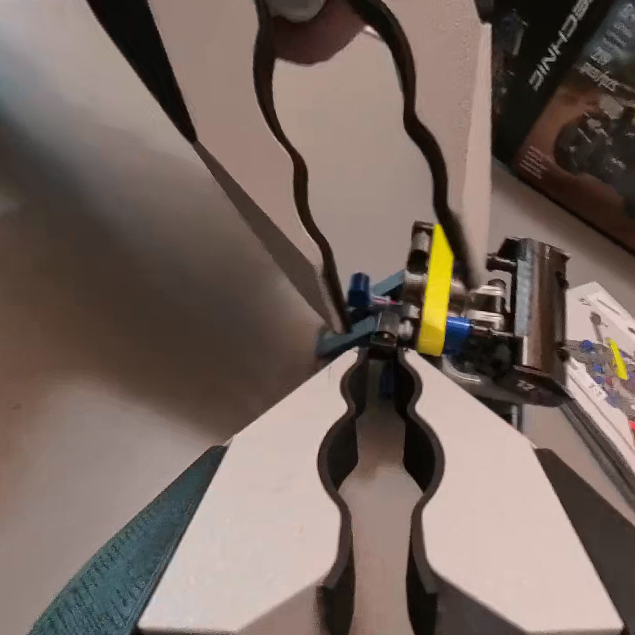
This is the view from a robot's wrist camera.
Q1. Distance, the point at <82, 101> to the assembly at <429, 299>, in inches? No need to be exact.
A1. 8 inches

Q2. Distance, the point at <259, 219> to the point at <470, 518>, in inches? No need to be exact.
A2. 4 inches

Q3. Distance, the point at <172, 10> to the point at <516, 393>, in inches? No need to be exact.
A3. 6 inches

Q4. Distance, the point at <320, 150> to the point at <629, 257>, in inches? No need to be exact.
A4. 9 inches

Q5. In terms of distance to the camera, which is greater: the point at <629, 257> or the point at <516, 393>?
A5. The point at <629, 257>

Q6. Need to know the nearer one: the point at <172, 10> or the assembly at <429, 299>.
A6. The point at <172, 10>

Q7. Estimate the distance between the camera and the point at <82, 101>. In inches, please. No need to be exact.
A7. 11 inches

